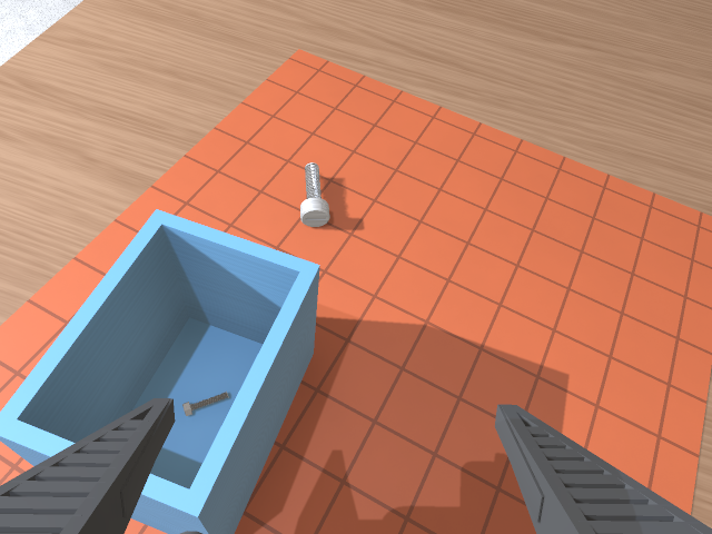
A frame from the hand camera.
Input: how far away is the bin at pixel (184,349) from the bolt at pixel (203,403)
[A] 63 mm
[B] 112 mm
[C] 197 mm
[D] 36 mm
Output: D
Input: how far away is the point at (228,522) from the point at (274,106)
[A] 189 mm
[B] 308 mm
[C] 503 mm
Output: B
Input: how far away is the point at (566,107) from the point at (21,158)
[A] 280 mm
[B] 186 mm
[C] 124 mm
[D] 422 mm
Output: D
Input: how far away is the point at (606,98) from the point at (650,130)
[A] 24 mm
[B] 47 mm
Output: B
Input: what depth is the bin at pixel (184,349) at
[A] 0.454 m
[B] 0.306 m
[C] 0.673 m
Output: B
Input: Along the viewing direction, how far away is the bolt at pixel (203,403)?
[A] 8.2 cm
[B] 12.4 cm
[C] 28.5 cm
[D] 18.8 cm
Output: C
